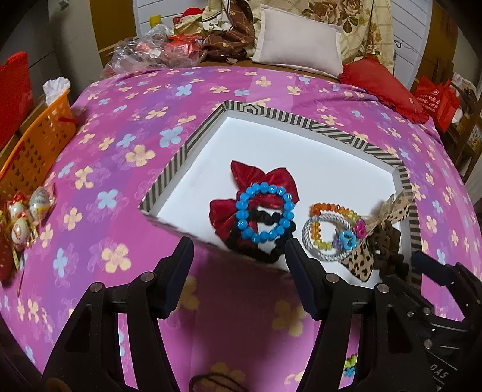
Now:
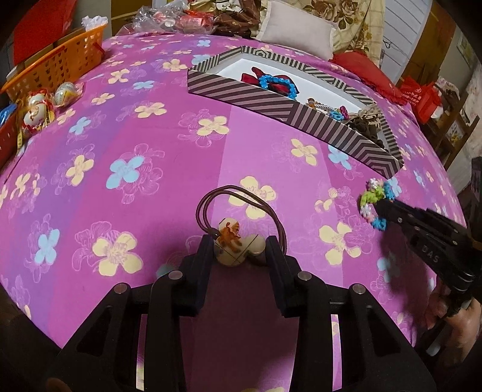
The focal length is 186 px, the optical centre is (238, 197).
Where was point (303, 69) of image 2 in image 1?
[310, 127]
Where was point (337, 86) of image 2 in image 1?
[356, 147]
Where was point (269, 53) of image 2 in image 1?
[261, 108]
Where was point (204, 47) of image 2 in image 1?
[183, 97]
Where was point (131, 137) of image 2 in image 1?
hidden
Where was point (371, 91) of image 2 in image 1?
[391, 114]
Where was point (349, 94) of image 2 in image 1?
[371, 155]
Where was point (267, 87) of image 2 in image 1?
[246, 225]
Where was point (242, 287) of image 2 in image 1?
out of view
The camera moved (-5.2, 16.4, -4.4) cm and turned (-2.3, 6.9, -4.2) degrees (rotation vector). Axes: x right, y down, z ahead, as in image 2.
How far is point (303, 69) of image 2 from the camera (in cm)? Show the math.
Same point in image 1: (310, 127)
Lens distortion: too large to triangulate
Depth by eye ≈ 31.6 cm
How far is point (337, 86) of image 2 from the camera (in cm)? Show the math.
Same point in image 1: (356, 147)
Lens distortion: too large to triangulate
Depth by eye ≈ 31.3 cm
